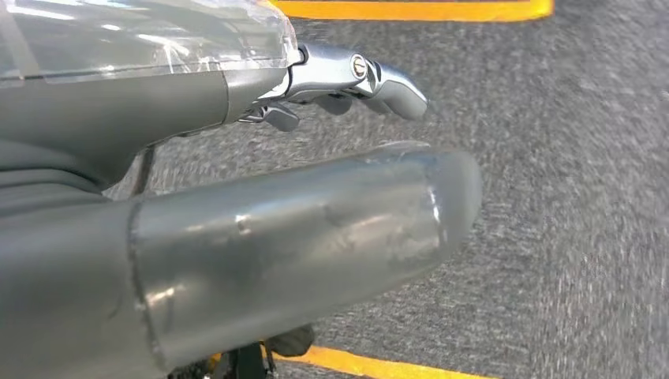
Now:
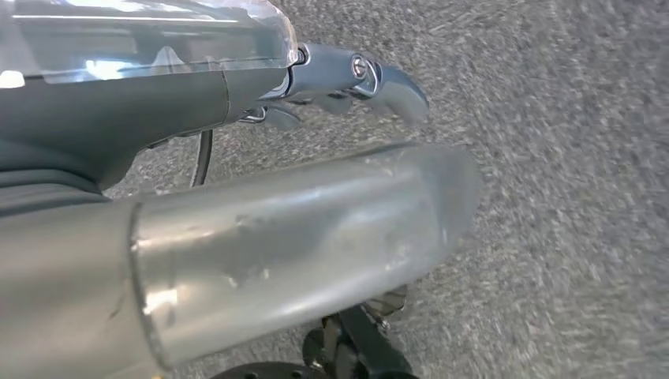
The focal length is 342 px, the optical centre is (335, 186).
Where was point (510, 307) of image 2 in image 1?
out of view
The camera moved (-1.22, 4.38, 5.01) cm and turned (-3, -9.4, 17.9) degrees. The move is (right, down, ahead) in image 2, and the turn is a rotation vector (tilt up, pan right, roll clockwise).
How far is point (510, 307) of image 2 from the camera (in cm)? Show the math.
In image 1: out of view, so can't triangulate
Depth by eye ≈ 19.2 cm
